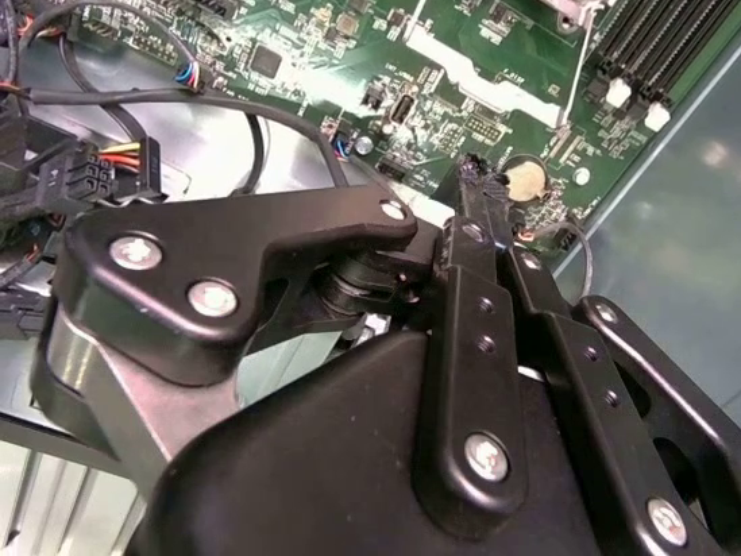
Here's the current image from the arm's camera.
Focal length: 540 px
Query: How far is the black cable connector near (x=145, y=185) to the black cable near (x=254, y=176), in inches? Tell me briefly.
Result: About 2.2 in, straight-line.
